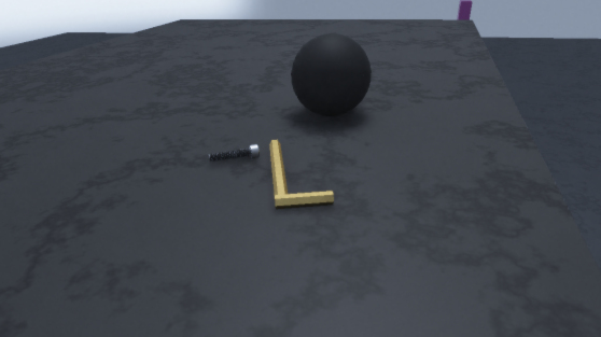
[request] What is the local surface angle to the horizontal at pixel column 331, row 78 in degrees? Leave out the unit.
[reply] 78
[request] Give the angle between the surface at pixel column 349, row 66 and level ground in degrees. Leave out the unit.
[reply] 65
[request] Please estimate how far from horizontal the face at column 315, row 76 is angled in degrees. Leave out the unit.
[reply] 78
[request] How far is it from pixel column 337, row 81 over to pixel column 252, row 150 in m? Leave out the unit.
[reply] 0.089
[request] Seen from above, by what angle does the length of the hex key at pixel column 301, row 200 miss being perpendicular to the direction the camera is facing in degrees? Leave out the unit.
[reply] 84
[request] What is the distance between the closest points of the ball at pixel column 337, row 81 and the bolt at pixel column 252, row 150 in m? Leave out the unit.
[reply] 0.069
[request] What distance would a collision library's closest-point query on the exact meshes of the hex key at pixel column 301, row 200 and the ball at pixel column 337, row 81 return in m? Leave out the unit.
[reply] 0.053
